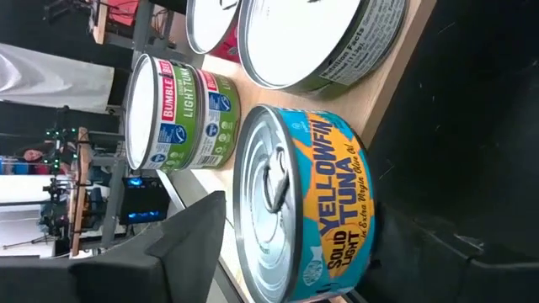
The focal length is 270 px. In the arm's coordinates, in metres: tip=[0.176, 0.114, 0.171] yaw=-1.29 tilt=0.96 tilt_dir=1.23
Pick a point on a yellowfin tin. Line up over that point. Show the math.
Yellowfin tin: at (300, 206)
Where the gripper would land: (449, 197)
Offset right in the image ≈ 0.020 m, after correcting for the viewing angle (in raw pixels, the point is left of the landing spot)
Offset up in the image ≈ 0.000 m
Image right, in the arm's axes = (cos(yaw), sin(yaw)) = (cos(-1.29), sin(-1.29)) = (0.277, -0.961)
Image up, in the arm's axes = (-sin(yaw), cos(yaw)) = (0.961, 0.277)
Move = offset right * image right + offset up * image up = 0.020 * (0.277, -0.961) + 0.000 * (0.961, 0.277) = (0.006, -0.019) m
Goal = tip + move = (0.176, 0.114) + (0.006, -0.019) = (0.182, 0.095) m
Distance to move = sqrt(0.006^2 + (-0.019)^2) = 0.01992 m
Lined up to begin with (within 0.02 m)? 0.01992 < 0.02, so yes
